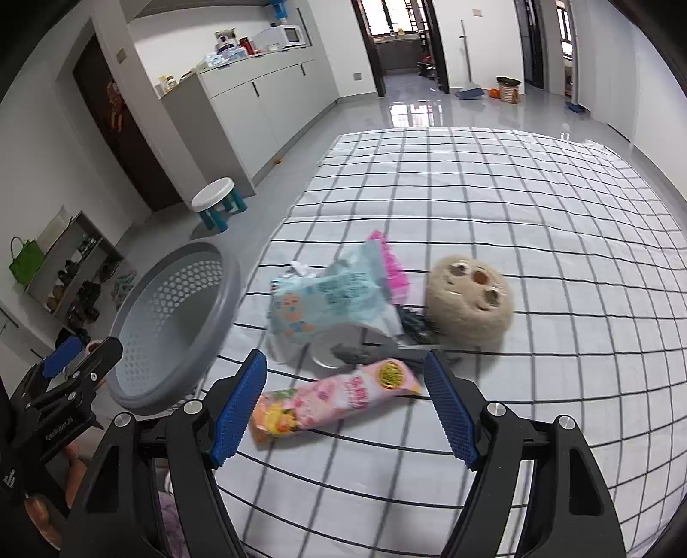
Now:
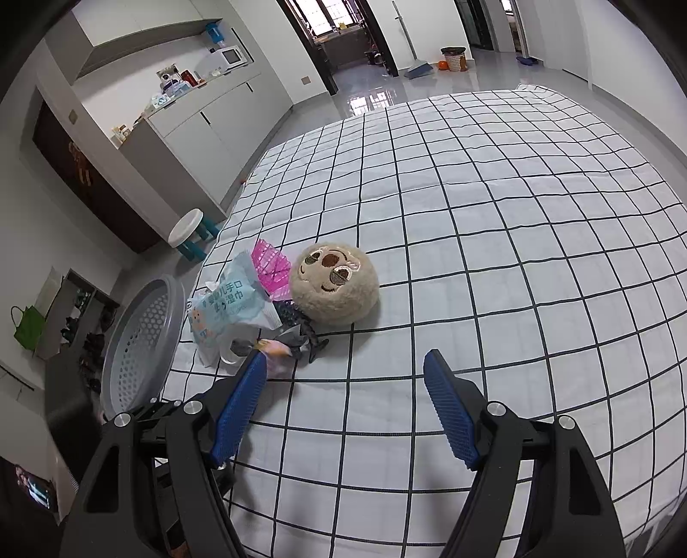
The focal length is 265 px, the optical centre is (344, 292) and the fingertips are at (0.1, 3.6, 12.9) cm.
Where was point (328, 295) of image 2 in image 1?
[483, 314]
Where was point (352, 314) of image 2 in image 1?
[493, 337]
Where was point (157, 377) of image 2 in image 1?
[199, 362]
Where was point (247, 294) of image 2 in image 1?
[371, 291]
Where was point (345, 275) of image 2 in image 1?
[495, 297]
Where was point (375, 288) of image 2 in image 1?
[513, 315]
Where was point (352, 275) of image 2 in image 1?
[503, 298]
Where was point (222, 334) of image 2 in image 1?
[327, 332]
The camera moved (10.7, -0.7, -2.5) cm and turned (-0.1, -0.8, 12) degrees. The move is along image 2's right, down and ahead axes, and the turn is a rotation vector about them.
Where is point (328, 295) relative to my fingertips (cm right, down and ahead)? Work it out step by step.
Match in image 1: (483, 314)
Lens distortion: too large to triangulate
Estimated depth ≈ 18.3 cm
Right of the camera = (x - centre x) * depth / focal length = (328 - 344) * 18.3 / 265 = -1.1 cm
Down from the camera = (y - centre y) * depth / focal length = (295 - 292) * 18.3 / 265 = 0.2 cm
Offset = (right, down, depth) - fingertips = (-1.1, 0.2, 18.3) - (0.1, 3.6, 12.9) = (-1.2, -3.4, 5.4) cm
If I closed now, would that point be between the fingertips? no
